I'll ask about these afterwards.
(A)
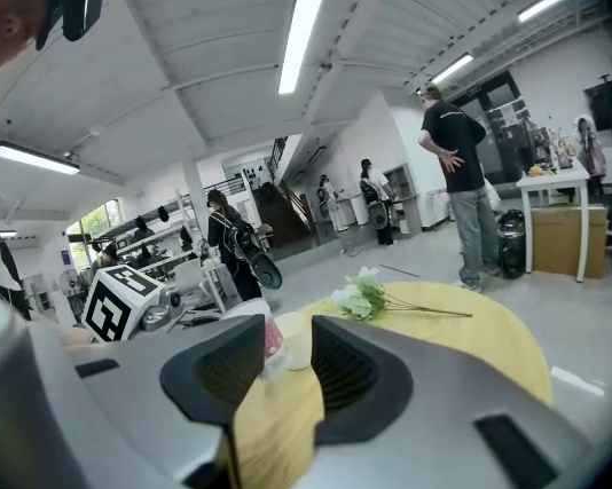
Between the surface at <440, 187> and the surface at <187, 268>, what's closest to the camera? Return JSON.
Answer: {"answer": "surface at <187, 268>"}
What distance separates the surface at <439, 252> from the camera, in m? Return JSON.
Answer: {"answer_m": 1.99}
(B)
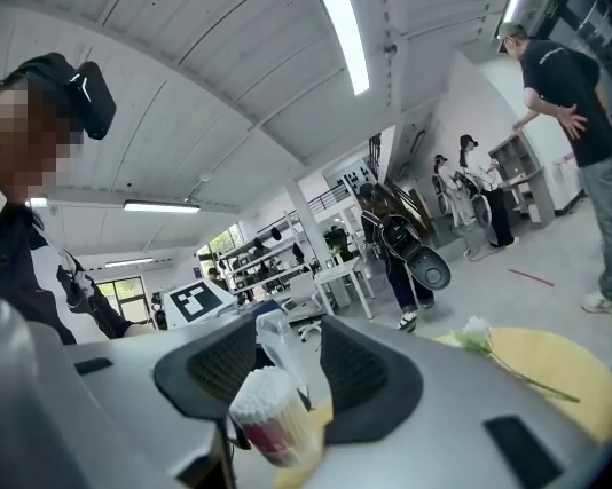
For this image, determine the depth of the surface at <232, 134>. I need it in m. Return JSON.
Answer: {"answer_m": 1.86}
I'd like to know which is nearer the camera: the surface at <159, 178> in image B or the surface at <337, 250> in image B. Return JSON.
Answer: {"answer": "surface at <159, 178> in image B"}
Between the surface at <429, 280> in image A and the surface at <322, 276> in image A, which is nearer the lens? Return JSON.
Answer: {"answer": "surface at <429, 280> in image A"}
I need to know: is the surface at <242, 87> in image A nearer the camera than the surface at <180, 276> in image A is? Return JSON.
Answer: {"answer": true}
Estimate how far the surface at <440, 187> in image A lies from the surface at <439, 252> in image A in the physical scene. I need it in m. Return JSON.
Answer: {"answer_m": 1.63}
